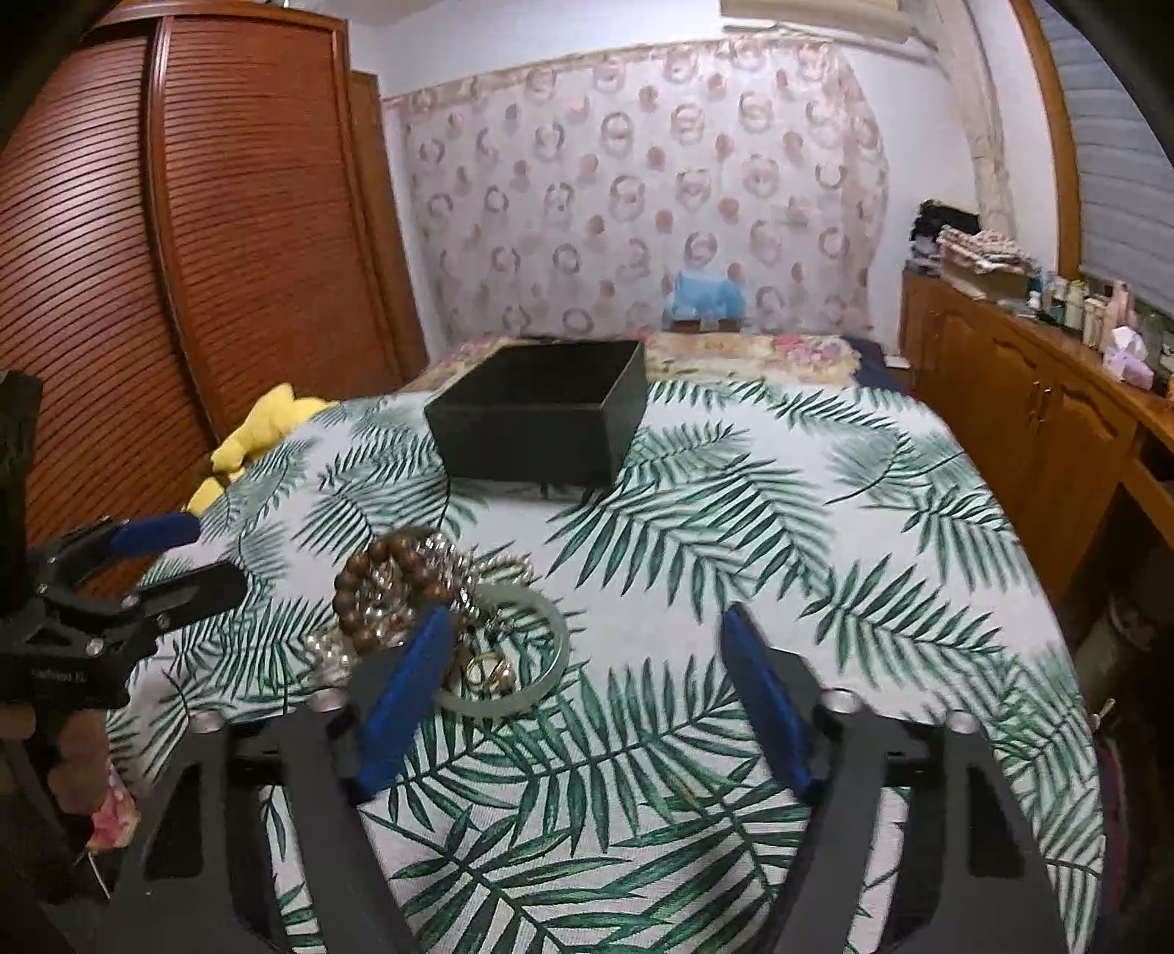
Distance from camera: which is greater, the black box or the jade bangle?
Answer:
the black box
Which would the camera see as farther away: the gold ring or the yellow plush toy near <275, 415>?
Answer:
the yellow plush toy
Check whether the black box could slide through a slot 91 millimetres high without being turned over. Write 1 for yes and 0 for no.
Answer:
1
